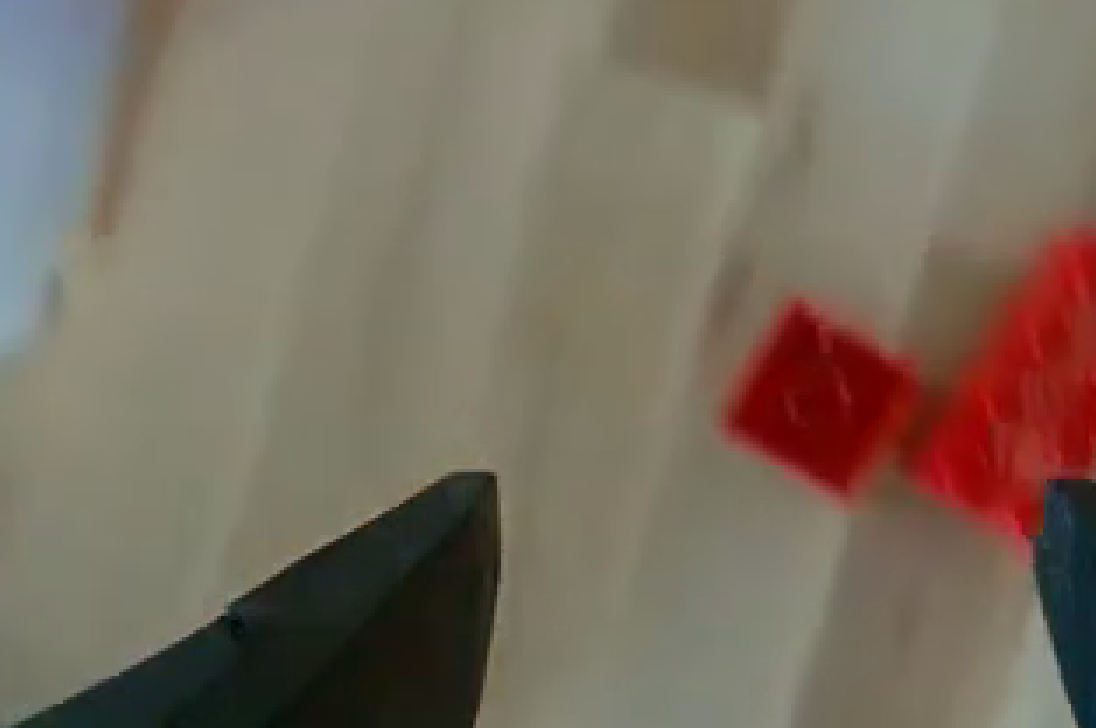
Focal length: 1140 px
Operator: What's the camera depth reading for the small one-stud red brick located at [824, 397]?
Robot: 9.2 inches.
Operator: Edge to edge, how wide is the small one-stud red brick located at [824, 397]?
Robot: 1.3 inches.
